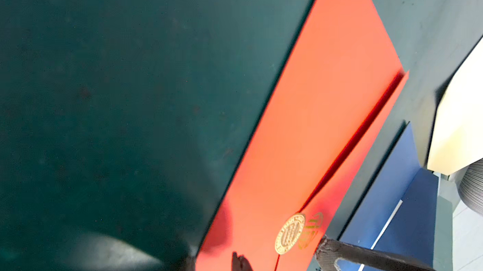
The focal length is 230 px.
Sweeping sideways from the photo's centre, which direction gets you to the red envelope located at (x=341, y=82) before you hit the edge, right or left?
right
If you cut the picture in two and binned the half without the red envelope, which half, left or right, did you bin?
left
